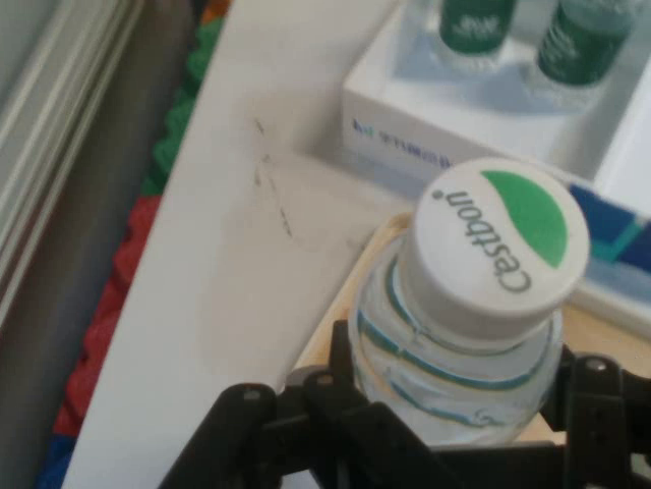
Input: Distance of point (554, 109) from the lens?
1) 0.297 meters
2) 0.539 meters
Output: 2
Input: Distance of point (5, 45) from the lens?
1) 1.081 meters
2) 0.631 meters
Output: 2
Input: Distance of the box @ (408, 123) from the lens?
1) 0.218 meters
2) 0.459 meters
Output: 2
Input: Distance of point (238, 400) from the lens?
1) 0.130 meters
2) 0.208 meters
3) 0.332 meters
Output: 1
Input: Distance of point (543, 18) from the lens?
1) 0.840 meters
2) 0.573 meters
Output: 2
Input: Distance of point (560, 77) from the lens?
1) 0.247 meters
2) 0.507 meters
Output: 2
